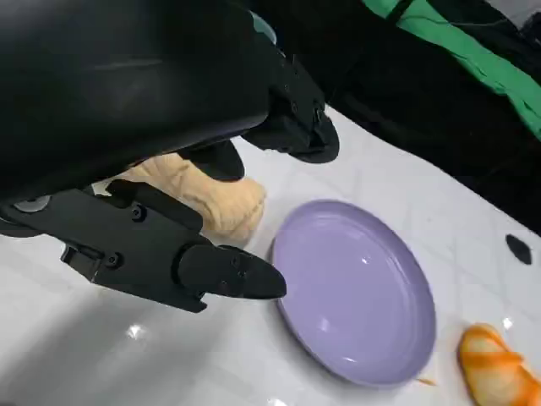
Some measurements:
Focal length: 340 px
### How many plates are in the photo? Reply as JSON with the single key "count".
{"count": 1}

### Need depth of the spot at (249, 185) from the camera.
about 0.312 metres

### What's the camera's distance to the plate at pixel (356, 292)?
about 0.349 metres

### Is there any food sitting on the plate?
No, it's empty.

### Depth check: which is nearer the camera, the towel at pixel (203, 196) or the spot at (224, 392)?
the spot at (224, 392)

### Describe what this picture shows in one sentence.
A black robotic gripper hovers over a glossy white surface holding an empty purple plate, a bunched tan cloth-like item and an orange-and-cream object at the right edge, with black and green material in the background.

